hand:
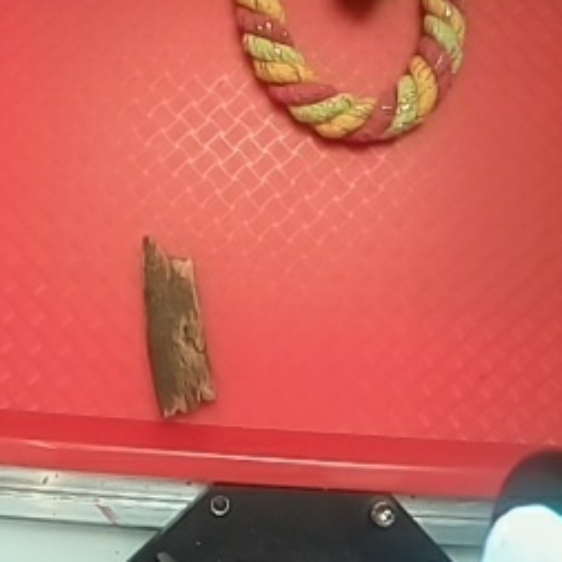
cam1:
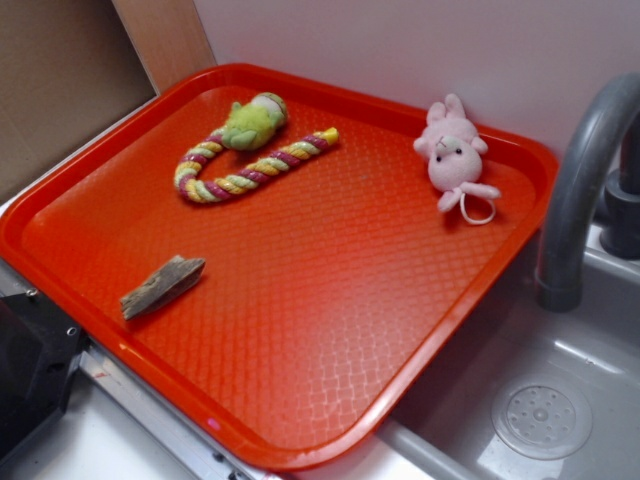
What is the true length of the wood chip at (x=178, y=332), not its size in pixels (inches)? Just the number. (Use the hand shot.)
2.4
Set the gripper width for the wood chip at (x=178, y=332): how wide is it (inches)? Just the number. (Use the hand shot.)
0.8
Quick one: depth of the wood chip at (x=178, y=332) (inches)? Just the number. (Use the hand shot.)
10.7
